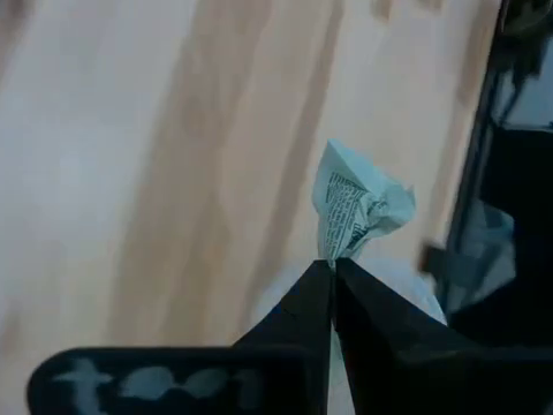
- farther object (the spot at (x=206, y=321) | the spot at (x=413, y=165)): The spot at (x=413, y=165)
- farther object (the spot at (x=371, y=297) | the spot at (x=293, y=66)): The spot at (x=293, y=66)
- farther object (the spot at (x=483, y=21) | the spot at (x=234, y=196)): The spot at (x=483, y=21)
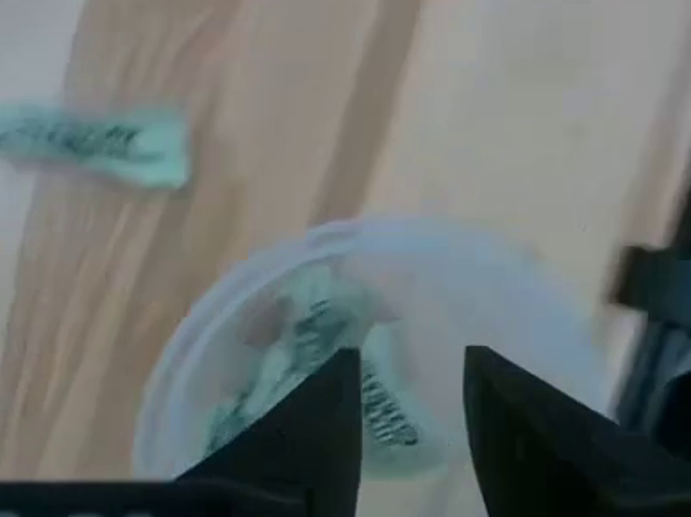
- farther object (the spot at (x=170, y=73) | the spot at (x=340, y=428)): The spot at (x=170, y=73)
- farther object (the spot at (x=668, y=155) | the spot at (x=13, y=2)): The spot at (x=668, y=155)
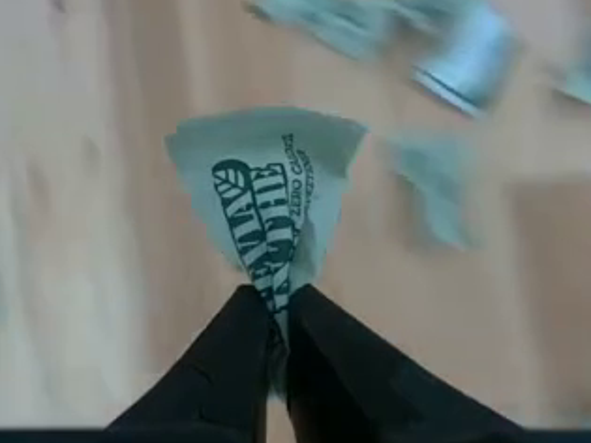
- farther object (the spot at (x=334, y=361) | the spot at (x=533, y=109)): The spot at (x=533, y=109)
